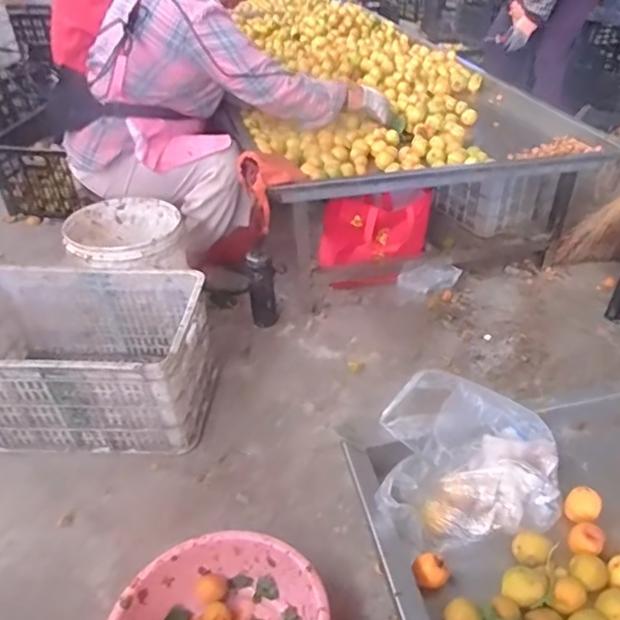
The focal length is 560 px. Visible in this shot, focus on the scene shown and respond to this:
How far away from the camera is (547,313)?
168.7cm

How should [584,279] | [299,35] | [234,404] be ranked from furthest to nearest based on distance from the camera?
[299,35] → [584,279] → [234,404]

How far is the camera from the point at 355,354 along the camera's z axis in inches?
60.00

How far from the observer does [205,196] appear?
1666mm

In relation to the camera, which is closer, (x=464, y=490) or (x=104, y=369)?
(x=464, y=490)

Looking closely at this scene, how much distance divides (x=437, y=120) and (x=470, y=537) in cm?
137.5

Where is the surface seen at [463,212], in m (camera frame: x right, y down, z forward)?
(0.575, -0.357, 2.077)

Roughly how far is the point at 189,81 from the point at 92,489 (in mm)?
1065

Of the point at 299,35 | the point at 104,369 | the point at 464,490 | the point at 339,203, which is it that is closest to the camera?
the point at 464,490

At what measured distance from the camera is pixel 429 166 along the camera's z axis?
1.48 metres

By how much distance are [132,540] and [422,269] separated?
1093 millimetres

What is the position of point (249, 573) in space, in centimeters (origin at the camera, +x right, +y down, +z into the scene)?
(-11.1, 48.1, 98.0)

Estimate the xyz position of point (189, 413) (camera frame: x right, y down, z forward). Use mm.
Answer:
(-264, 233, 1253)

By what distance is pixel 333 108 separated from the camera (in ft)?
5.38

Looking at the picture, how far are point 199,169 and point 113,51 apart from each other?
0.33 meters

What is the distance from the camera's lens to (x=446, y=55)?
2.36m

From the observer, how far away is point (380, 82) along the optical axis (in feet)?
6.44

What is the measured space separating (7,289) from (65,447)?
1.400ft

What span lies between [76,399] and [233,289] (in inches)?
34.51

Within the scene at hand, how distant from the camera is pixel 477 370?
144.2 centimetres

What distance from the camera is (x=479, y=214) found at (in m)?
2.05

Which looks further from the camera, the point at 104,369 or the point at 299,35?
the point at 299,35

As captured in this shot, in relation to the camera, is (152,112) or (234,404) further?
(152,112)
